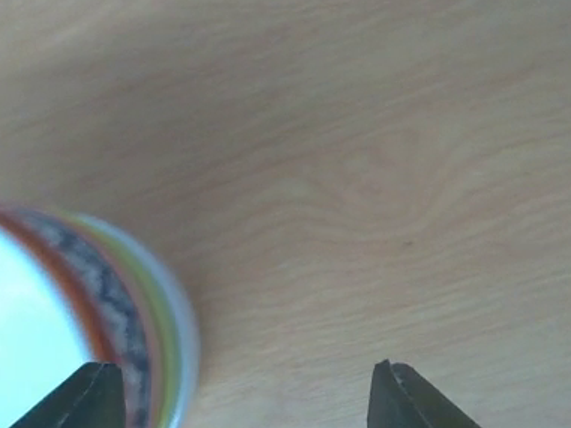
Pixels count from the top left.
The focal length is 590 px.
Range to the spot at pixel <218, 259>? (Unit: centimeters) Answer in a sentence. Seen from the camera, the spot at pixel <218, 259> lies at a depth of 25.9 cm.
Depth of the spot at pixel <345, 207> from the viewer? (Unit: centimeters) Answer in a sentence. From the viewpoint of this photo, the spot at pixel <345, 207> is 25.0 cm away.
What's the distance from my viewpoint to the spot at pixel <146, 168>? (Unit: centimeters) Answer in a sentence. Measured from the camera, the spot at pixel <146, 168> is 26.9 cm away.
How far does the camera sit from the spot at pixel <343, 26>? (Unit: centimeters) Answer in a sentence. The depth of the spot at pixel <343, 26> is 25.6 cm.
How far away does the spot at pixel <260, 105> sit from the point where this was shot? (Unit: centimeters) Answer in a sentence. The spot at pixel <260, 105> is at a depth of 26.1 cm.
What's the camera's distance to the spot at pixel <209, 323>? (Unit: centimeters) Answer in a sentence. The estimated depth of the spot at pixel <209, 323> from the camera is 25.8 cm.
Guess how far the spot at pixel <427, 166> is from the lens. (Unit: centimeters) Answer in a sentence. Along the camera's viewing axis, the spot at pixel <427, 166> is 24.5 cm out.
